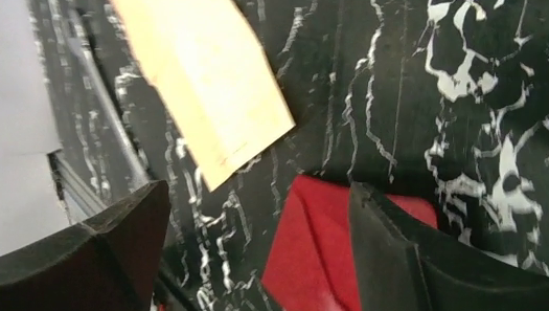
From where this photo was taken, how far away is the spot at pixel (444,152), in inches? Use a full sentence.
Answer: From the lens, the spot at pixel (444,152) is about 7.8 in away.
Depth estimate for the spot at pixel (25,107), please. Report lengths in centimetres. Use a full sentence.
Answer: Looking through the camera, the spot at pixel (25,107) is about 67.3 cm away.
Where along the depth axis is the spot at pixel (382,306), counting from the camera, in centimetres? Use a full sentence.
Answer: The spot at pixel (382,306) lies at roughly 10.1 cm from the camera.
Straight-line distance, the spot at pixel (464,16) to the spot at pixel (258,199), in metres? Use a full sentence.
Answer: Measured in 3D, the distance from the spot at pixel (464,16) to the spot at pixel (258,199) is 0.192 m.
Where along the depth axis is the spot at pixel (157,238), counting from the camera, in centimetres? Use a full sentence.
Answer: From the lens, the spot at pixel (157,238) is about 13.5 cm away.
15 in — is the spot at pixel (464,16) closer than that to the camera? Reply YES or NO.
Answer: YES.
